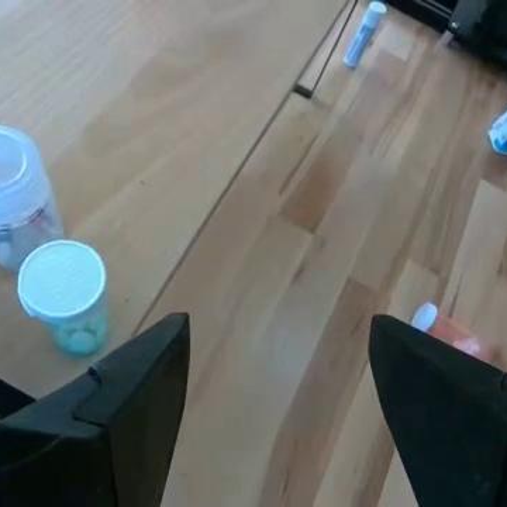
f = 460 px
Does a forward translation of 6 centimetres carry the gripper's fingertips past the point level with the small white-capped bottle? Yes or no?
Yes
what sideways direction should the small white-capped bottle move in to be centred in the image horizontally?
right
